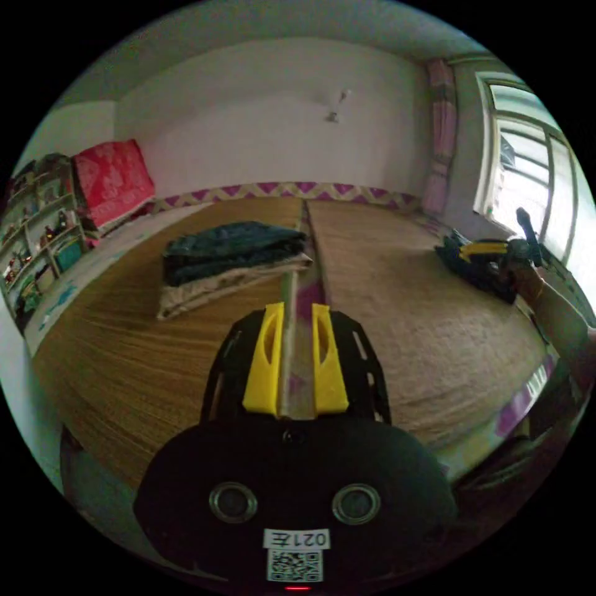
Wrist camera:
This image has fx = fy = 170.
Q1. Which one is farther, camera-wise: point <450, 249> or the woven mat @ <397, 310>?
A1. Point <450, 249>

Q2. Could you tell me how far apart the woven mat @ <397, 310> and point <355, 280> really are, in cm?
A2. 16.4 centimeters

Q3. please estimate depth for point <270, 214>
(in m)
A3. 1.140 meters

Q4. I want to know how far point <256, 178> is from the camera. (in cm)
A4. 171.5 centimeters

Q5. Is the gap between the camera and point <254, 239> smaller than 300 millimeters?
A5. No

